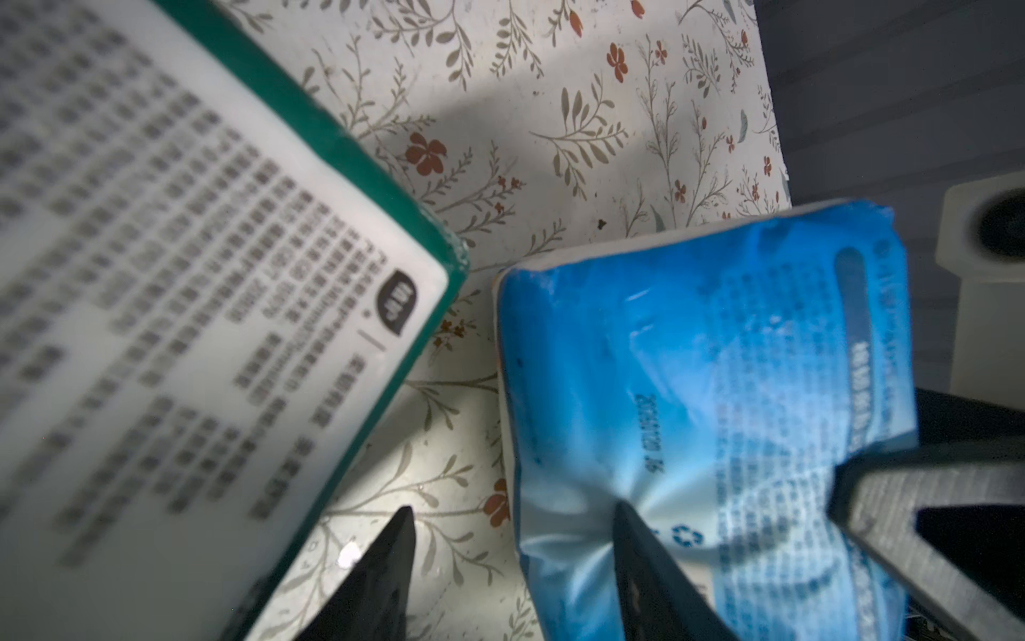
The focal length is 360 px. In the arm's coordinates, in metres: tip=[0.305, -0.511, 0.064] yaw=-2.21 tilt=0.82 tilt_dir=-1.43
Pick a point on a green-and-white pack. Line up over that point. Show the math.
Green-and-white pack: at (194, 278)
Spot straight below the gripper: (443, 478)
Error right in the picture ≈ -0.064 m
Error up in the picture ≈ 0.052 m
Picture right, in the arm's axes = (cos(yaw), sin(yaw)) = (cos(-2.21), sin(-2.21)) = (-0.597, -0.803)
Picture up, in the arm's axes = (-sin(yaw), cos(yaw)) = (0.803, -0.597)
Move = error right × picture right + error up × picture up = -0.064 × (-0.597, -0.803) + 0.052 × (0.803, -0.597) = (0.080, 0.020) m
New position = tip + move = (0.305, -0.511) + (0.080, 0.020) = (0.385, -0.491) m
Length of the move = √(0.080² + 0.020²) = 0.082 m
Lined up before moving (within 0.02 m)? 0.082 ≥ 0.02, so no
